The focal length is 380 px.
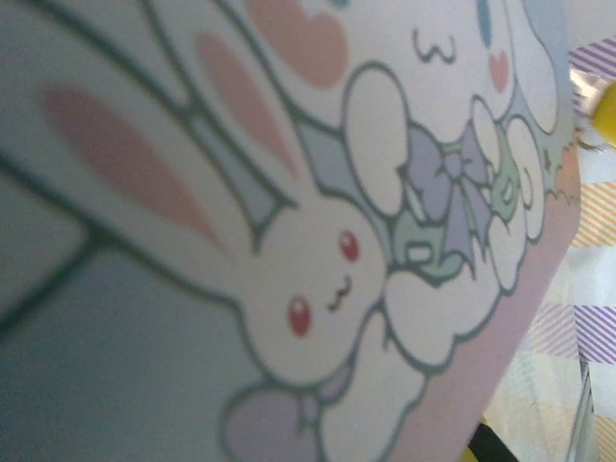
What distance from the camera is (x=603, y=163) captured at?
1.606 ft

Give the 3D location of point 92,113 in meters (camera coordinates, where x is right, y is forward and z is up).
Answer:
(-0.017, 0.031, 0.010)

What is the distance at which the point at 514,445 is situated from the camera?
0.283m

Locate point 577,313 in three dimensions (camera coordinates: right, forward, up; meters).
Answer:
(0.403, 0.549, -0.119)

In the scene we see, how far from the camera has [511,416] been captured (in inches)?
11.08

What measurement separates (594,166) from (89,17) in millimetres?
620

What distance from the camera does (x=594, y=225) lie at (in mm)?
511

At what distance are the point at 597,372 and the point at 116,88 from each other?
0.719m

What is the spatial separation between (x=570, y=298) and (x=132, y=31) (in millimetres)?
583

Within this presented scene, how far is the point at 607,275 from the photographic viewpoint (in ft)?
1.686

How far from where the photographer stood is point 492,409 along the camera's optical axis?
0.252 metres

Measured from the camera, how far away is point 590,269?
1.726ft

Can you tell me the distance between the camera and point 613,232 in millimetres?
499

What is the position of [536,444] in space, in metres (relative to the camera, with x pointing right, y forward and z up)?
(0.206, 0.329, -0.186)

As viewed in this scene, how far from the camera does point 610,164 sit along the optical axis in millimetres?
485
